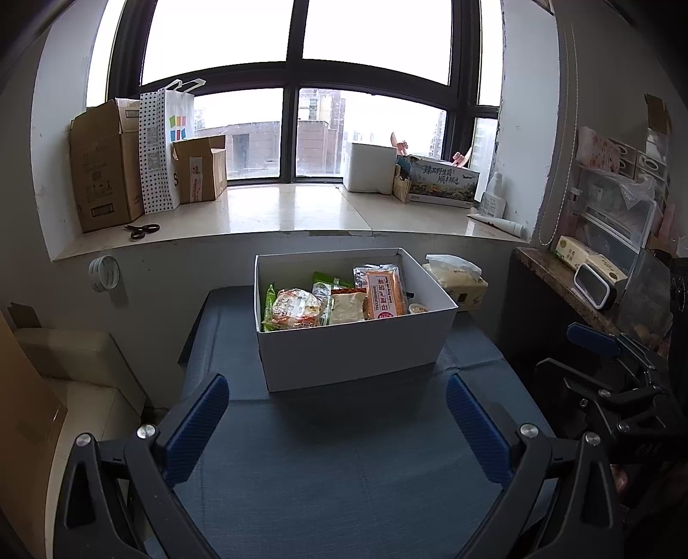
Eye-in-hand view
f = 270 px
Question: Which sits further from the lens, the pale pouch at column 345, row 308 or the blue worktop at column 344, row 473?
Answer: pale pouch

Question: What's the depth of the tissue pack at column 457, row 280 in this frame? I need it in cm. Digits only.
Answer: 51.9

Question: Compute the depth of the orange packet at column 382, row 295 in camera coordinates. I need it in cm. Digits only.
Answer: 43.2

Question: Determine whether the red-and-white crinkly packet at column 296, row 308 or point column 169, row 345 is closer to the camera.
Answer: red-and-white crinkly packet at column 296, row 308

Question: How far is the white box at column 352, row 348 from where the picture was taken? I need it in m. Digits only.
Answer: 0.351

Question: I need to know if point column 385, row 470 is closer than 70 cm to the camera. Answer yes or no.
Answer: Yes.

